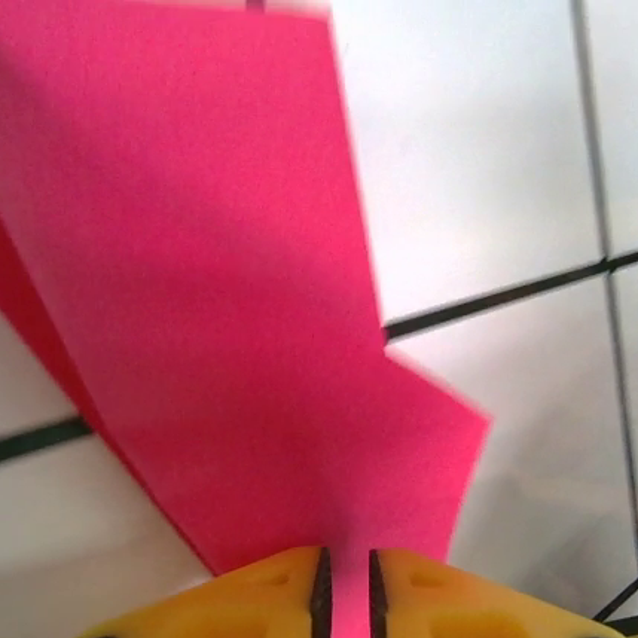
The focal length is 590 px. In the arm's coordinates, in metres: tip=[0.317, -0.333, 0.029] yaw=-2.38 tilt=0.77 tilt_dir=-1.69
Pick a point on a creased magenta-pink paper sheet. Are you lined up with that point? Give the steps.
Creased magenta-pink paper sheet: at (131, 167)
Where the gripper would land, going straight down: (284, 542)
Gap right in the picture ≈ -0.029 m
Gap up in the picture ≈ 0.064 m
Picture right, in the arm's axes = (cos(yaw), sin(yaw)) = (cos(-2.38), sin(-2.38)) = (-0.724, -0.690)
Picture up, in the arm's axes = (-sin(yaw), cos(yaw)) = (0.690, -0.724)
Move = gap right × picture right + gap up × picture up = -0.029 × (-0.724, -0.690) + 0.064 × (0.690, -0.724) = (0.065, -0.026) m
Target = tip + move = (0.317, -0.333) + (0.065, -0.026) = (0.382, -0.359) m
Length of the move = √(0.065² + (-0.026)²) = 0.070 m
Lined up (within 0.02 m)? 0.070 ≥ 0.02, so no
